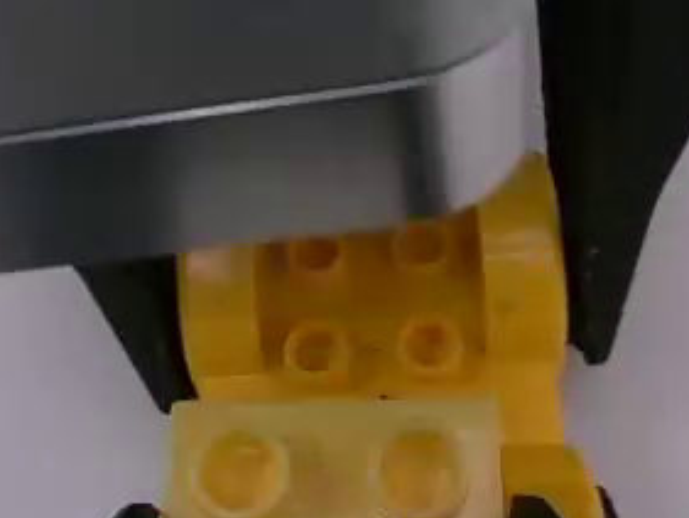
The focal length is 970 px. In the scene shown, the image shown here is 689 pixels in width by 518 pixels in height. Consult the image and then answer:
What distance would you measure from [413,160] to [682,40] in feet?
0.23

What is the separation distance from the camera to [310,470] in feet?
0.30

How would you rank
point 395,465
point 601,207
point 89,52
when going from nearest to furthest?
point 89,52, point 395,465, point 601,207

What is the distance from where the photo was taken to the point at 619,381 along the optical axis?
0.16 m

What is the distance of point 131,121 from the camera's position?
0.04m

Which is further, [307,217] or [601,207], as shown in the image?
[601,207]

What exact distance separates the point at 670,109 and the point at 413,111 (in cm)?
7.7

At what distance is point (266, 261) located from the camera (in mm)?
142

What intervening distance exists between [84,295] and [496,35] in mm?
138

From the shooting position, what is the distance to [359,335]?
0.457 ft

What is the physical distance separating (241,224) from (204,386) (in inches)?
3.69

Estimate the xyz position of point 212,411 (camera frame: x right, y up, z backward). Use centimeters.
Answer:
(-1.3, -1.5, -9.4)

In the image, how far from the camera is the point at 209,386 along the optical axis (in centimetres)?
13.9

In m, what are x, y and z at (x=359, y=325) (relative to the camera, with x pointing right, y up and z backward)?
(0.002, -0.009, -0.140)

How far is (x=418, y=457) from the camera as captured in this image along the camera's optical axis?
91 mm

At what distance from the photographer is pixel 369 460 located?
9.0cm

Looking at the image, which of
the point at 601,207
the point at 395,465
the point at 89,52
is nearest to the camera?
the point at 89,52

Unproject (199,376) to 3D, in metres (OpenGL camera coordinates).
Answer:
(-0.021, -0.017, -0.139)

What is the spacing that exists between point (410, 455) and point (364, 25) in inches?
2.30

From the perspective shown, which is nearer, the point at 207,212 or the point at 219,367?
the point at 207,212

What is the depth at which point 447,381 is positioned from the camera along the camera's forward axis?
0.13 metres
